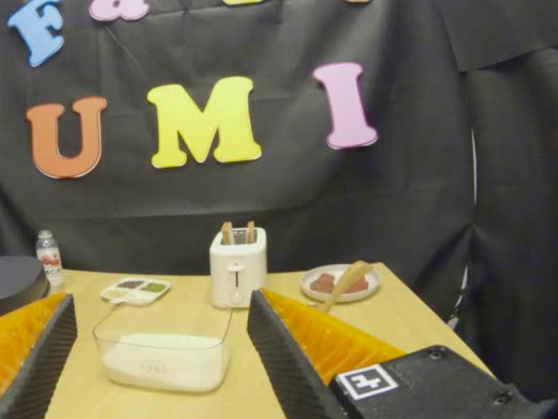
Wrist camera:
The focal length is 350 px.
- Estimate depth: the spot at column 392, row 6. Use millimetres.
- Estimated at 1027 mm.
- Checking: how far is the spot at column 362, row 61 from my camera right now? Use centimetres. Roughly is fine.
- Close to 105 cm.
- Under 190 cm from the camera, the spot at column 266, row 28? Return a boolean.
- True
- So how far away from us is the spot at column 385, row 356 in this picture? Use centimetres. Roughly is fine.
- 11 cm, roughly.
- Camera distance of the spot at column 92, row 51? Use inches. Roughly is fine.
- Maybe 38 in.
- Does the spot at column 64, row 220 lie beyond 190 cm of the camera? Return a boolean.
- False
